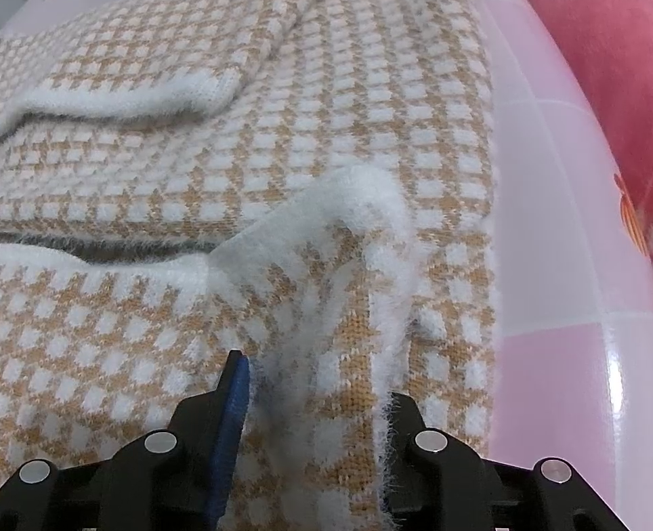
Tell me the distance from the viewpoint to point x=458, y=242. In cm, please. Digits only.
12.0
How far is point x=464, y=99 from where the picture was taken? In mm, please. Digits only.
131
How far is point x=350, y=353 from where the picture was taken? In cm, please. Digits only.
9.0
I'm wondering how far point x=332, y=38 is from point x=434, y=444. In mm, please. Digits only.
161
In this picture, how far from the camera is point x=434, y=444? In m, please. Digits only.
0.077
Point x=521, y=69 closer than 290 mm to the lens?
Yep
